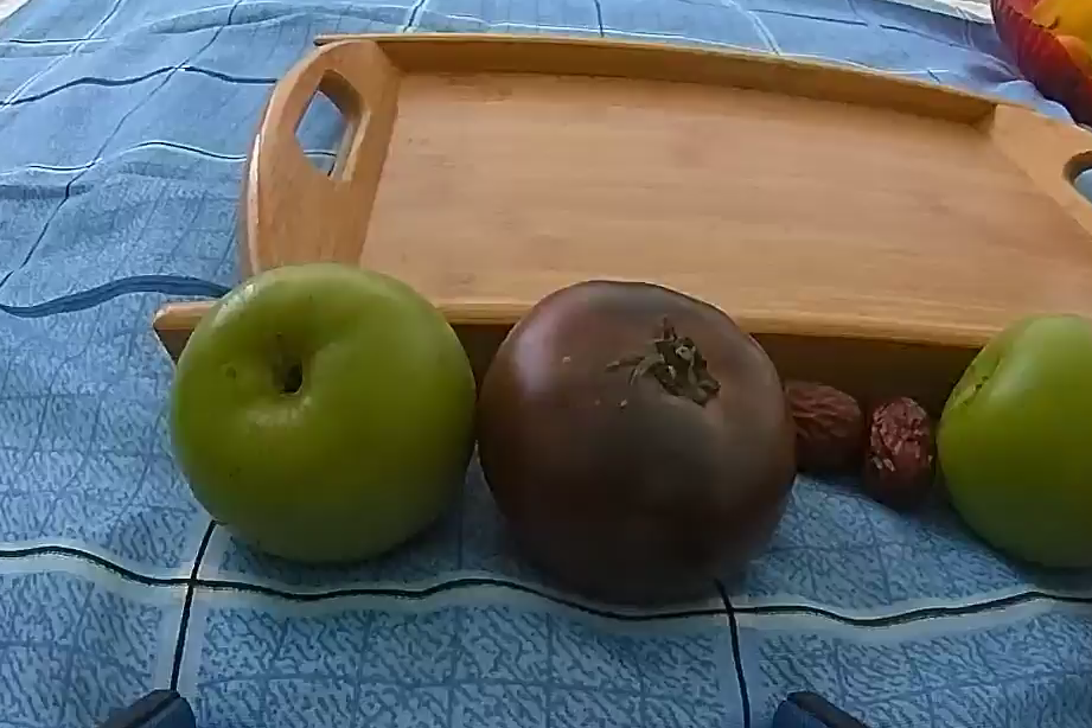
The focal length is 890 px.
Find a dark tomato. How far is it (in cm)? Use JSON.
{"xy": [637, 439], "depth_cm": 15.4}
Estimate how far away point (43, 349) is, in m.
0.220
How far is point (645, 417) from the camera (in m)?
0.155
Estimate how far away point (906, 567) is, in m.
0.176
